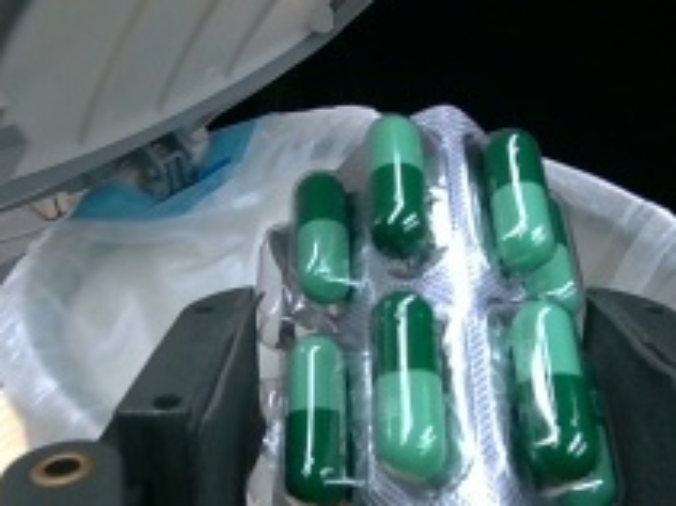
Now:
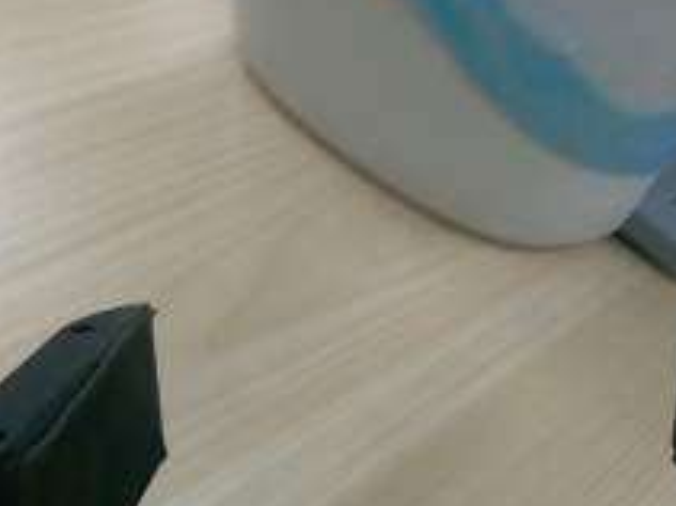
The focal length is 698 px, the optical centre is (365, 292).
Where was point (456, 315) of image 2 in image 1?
out of view
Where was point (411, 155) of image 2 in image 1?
out of view
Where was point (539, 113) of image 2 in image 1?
out of view
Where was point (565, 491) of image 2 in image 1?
out of view
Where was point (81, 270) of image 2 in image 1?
out of view
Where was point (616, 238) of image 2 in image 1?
out of view
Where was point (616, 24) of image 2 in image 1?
out of view
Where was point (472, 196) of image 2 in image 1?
out of view
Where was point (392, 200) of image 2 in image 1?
out of view
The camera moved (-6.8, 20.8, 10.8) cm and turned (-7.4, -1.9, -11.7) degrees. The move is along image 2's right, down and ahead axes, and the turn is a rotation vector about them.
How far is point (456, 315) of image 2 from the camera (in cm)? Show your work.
Same point in image 1: out of view, so can't triangulate
Estimated depth: about 20.5 cm
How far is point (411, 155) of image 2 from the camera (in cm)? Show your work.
Same point in image 1: out of view, so can't triangulate
Estimated depth: about 21.7 cm
